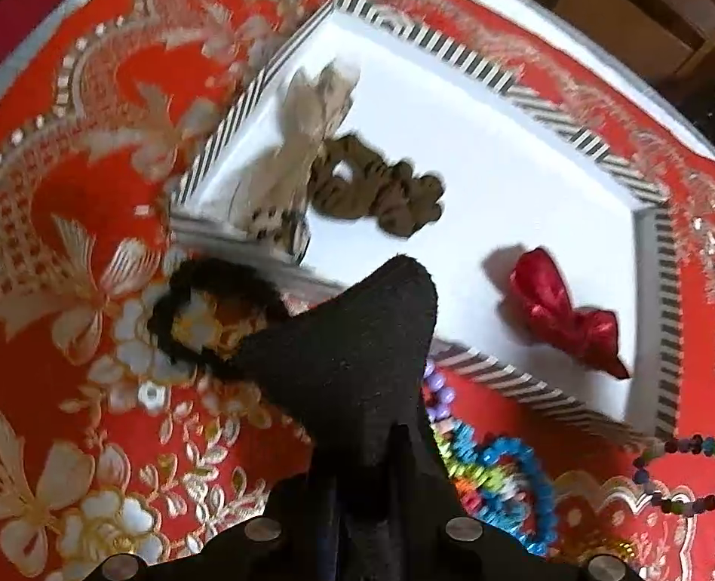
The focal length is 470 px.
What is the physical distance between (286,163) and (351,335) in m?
0.143

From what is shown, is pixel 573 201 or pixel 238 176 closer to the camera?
pixel 238 176

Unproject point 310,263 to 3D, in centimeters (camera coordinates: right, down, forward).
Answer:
(-2.4, -1.4, 24.0)

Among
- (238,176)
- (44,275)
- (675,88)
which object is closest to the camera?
(44,275)

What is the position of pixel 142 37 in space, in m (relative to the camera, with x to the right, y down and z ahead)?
(-0.149, -0.178, 0.263)

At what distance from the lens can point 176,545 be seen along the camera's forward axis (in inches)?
6.68

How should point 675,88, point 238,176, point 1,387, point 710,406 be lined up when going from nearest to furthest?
point 1,387 < point 238,176 < point 710,406 < point 675,88

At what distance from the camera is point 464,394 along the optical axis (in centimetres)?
24.4

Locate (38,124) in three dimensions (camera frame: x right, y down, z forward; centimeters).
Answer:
(-18.9, -10.2, 21.5)

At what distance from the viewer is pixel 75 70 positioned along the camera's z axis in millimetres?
236

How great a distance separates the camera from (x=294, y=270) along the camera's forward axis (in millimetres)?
205

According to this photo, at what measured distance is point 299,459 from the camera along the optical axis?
20.4cm

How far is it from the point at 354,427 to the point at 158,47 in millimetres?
287

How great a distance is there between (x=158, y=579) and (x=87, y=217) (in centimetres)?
19.9

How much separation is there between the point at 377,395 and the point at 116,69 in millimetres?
272

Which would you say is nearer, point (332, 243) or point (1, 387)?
point (1, 387)

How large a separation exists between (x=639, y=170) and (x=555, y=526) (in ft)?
1.234

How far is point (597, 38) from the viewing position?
2.537 feet

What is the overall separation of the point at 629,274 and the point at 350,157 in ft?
0.818

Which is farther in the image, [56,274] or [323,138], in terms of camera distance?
[323,138]

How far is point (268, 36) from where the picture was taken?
0.980ft

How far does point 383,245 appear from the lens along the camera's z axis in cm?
26.0

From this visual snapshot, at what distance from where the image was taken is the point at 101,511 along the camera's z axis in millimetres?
163
